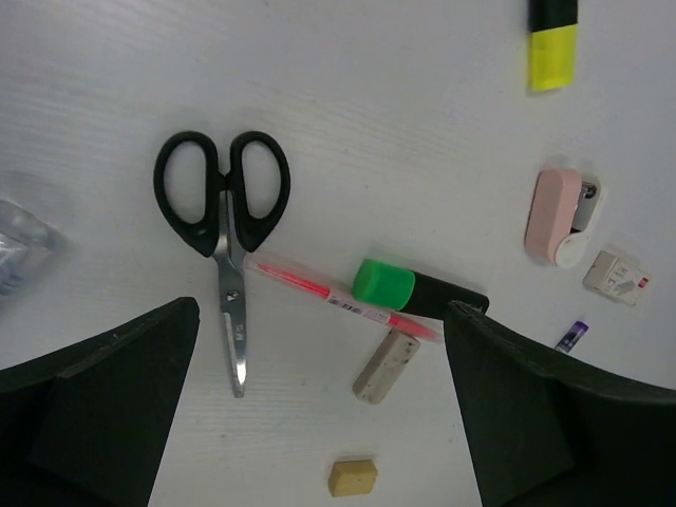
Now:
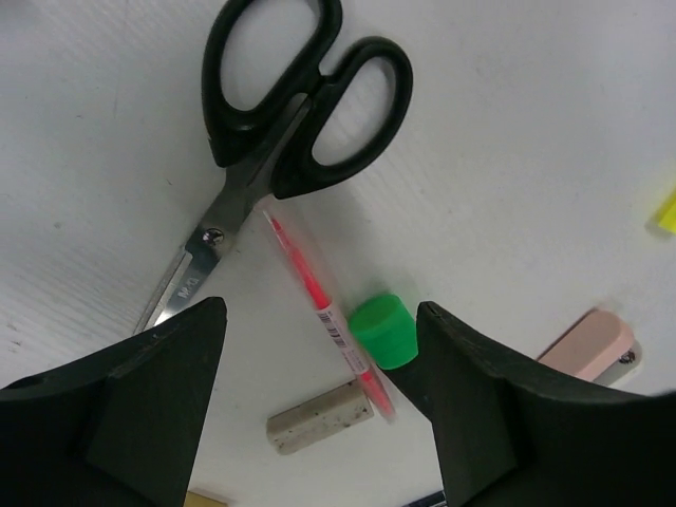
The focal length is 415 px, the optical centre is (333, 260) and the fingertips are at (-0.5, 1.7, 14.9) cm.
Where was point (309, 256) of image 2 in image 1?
[296, 270]
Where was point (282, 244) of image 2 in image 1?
[273, 275]
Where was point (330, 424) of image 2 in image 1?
[392, 366]
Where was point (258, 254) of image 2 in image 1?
[265, 287]
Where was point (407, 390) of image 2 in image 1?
[428, 313]
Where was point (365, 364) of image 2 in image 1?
[386, 314]
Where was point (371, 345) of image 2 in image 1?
[378, 300]
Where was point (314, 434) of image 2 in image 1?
[387, 379]
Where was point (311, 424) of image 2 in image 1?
[379, 373]
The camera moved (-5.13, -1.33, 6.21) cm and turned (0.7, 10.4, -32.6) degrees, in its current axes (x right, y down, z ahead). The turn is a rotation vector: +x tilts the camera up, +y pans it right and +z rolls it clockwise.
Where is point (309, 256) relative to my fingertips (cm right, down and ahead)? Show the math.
In image 1: (296, 270)
Lens distortion: small
Corrected for the turn = (296, 270) rotated by (-0.7, -10.4, 32.6) degrees = (221, 232)
Parallax in x = 221 - 309 = -88 px
Pixels from centre = 221 - 333 = -112 px
Depth = (focal length * move right - pixels from centre * move ahead) / parallax = (415 * (-5.13) - (-112) * 6.21) / (-88) = (-2128.95 - (-695.52)) / (-88) = -1433.43 / (-88) = 16.3 cm
Right of the camera = (x - centre x) * depth / focal length = (309 - 333) * 16.3 / 415 = -0.9 cm
Down from the camera = (y - centre y) * depth / focal length = (256 - 260) * 16.3 / 415 = -0.2 cm
From the fingertips = (right, down, depth) - fingertips = (-0.9, -0.2, 16.3) - (-0.5, 1.7, 14.9) = (-0.4, -1.9, 1.4) cm
Between the fingers? no
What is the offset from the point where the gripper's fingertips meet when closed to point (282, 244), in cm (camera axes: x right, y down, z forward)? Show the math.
In image 1: (273, 275)
Lens distortion: small
Corrected for the turn = (273, 275) rotated by (-0.7, -10.4, 32.6) degrees = (197, 223)
Parallax in x = 197 - 282 = -85 px
Pixels from centre = 197 - 333 = -136 px
Depth = (focal length * move right - pixels from centre * move ahead) / parallax = (415 * (-5.13) - (-136) * 6.21) / (-85) = (-2128.95 - (-844.56)) / (-85) = -1284.39 / (-85) = 15.1 cm
Right of the camera = (x - centre x) * depth / focal length = (282 - 333) * 15.1 / 415 = -1.9 cm
Down from the camera = (y - centre y) * depth / focal length = (244 - 260) * 15.1 / 415 = -0.6 cm
From the fingertips = (right, down, depth) - fingertips = (-1.9, -0.6, 15.1) - (-0.5, 1.7, 14.9) = (-1.4, -2.3, 0.2) cm
Between the fingers? no
